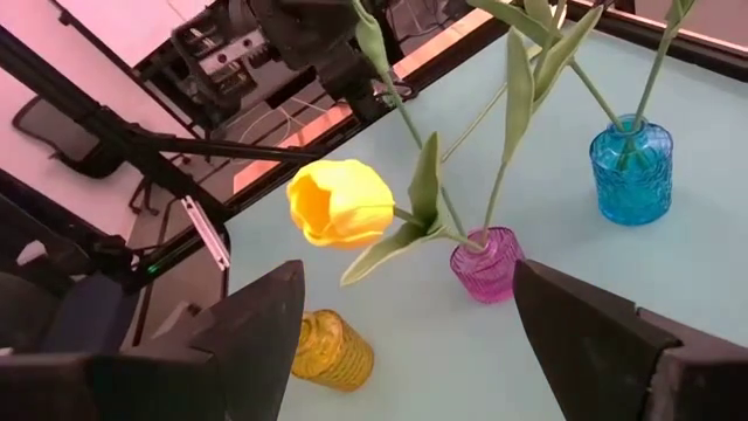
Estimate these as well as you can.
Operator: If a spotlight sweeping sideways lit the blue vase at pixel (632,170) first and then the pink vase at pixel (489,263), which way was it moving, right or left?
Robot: left
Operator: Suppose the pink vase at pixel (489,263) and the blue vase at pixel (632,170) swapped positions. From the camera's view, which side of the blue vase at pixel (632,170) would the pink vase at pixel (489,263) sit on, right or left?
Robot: right
